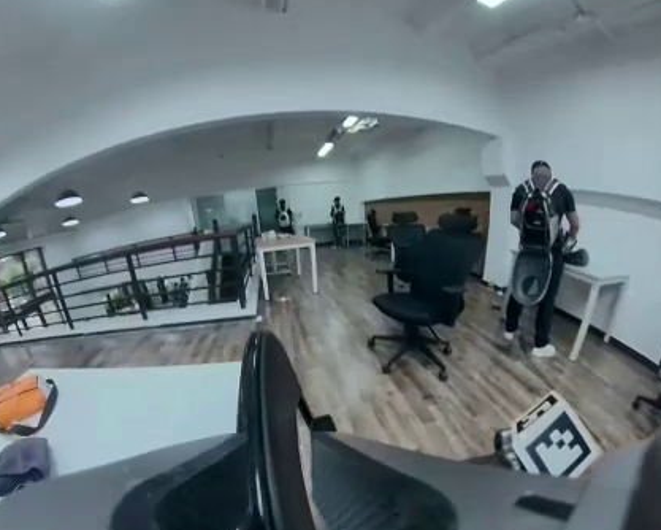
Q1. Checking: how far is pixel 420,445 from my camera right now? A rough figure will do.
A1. 1.02 m

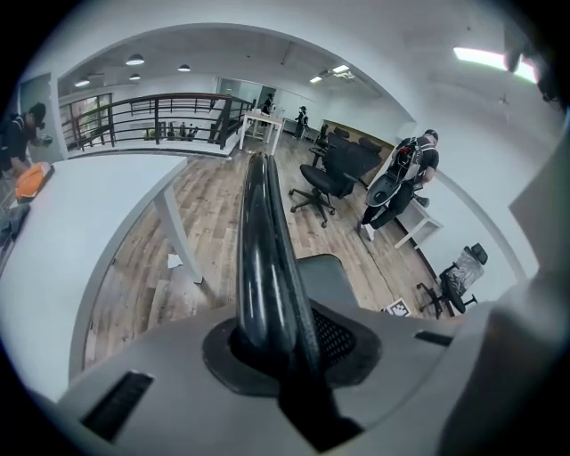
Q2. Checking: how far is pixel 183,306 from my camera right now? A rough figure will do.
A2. 0.63 m

